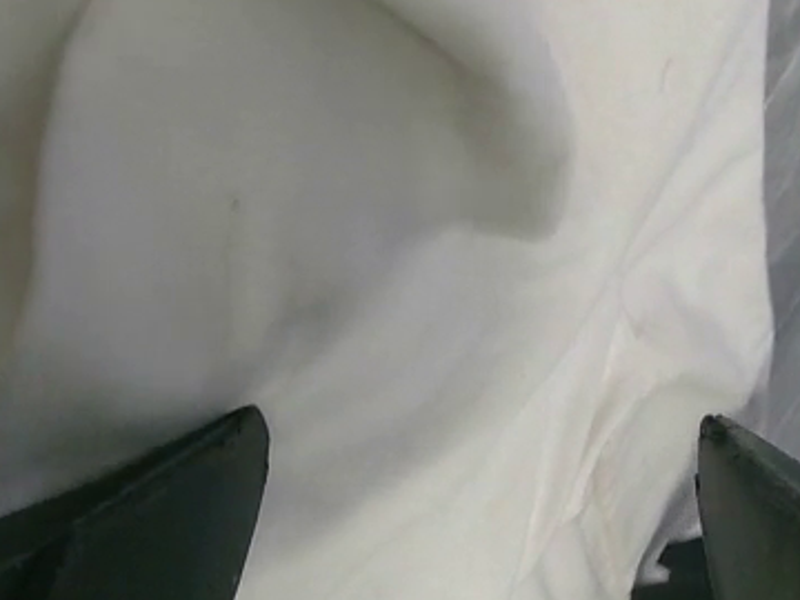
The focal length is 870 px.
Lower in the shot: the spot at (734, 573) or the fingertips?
the spot at (734, 573)
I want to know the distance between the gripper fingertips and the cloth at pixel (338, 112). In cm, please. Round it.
6 centimeters
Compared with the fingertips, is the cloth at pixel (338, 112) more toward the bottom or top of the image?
top
